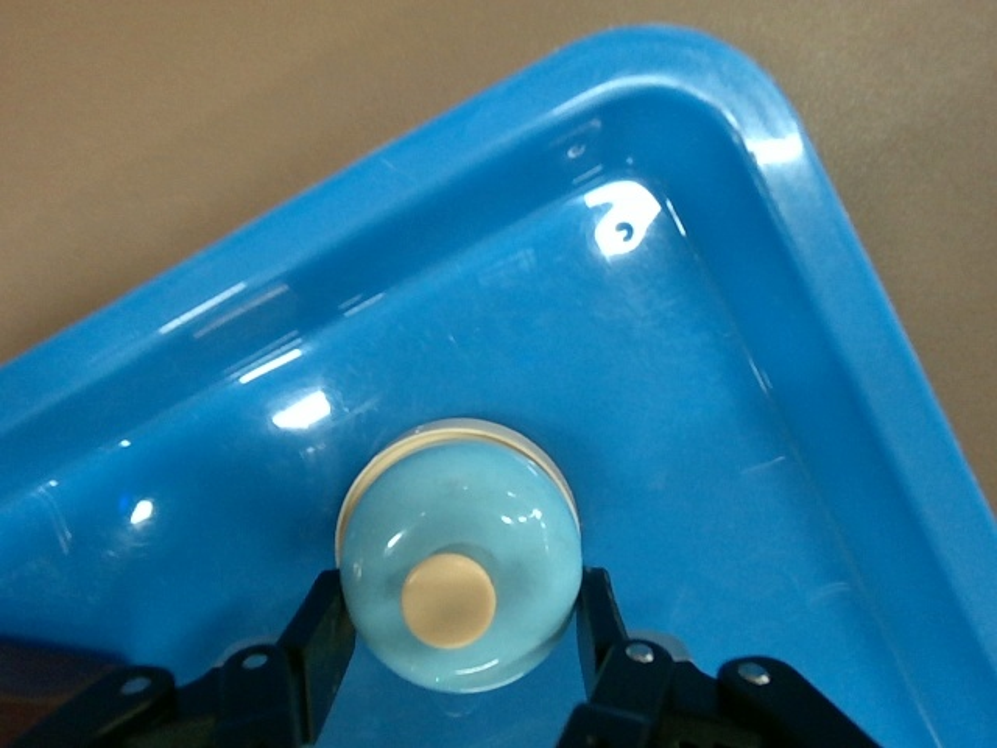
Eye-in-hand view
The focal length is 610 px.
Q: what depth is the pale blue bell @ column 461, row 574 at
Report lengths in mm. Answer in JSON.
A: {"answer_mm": 123}
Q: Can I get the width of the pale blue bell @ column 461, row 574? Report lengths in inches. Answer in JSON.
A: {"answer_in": 2.2}
